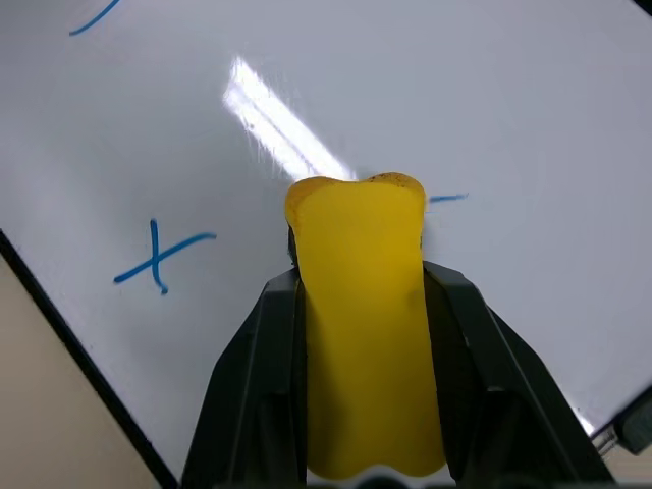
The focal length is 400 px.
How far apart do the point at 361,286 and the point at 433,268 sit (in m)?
0.019

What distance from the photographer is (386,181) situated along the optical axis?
0.324 ft

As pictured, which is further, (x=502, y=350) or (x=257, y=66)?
(x=257, y=66)

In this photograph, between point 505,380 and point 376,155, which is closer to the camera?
point 505,380

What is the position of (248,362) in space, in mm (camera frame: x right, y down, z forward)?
(-12, 19, 66)

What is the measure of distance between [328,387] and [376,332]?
1.5cm

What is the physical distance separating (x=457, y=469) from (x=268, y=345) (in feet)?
0.133

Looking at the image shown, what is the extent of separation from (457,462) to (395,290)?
3.4 cm

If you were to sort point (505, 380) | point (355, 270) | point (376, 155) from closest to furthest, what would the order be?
point (505, 380), point (355, 270), point (376, 155)

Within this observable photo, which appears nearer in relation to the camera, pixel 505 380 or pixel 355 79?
pixel 505 380

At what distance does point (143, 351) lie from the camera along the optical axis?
12.8cm

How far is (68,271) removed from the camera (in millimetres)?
133

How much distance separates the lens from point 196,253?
13.1cm

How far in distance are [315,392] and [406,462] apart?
0.073 ft

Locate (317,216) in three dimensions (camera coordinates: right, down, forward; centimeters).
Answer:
(-0.1, -0.6, 9.3)

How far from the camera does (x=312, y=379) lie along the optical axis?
0.082 m

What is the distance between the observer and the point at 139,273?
5.19 inches

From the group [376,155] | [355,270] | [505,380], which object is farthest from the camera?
[376,155]

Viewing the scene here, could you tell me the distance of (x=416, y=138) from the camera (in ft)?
0.433

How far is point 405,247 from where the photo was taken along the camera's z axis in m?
0.092

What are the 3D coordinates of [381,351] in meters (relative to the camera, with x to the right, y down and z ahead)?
(0.013, 0.022, 0.083)

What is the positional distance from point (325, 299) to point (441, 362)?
0.026m

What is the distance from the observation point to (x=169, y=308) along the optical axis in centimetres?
12.9
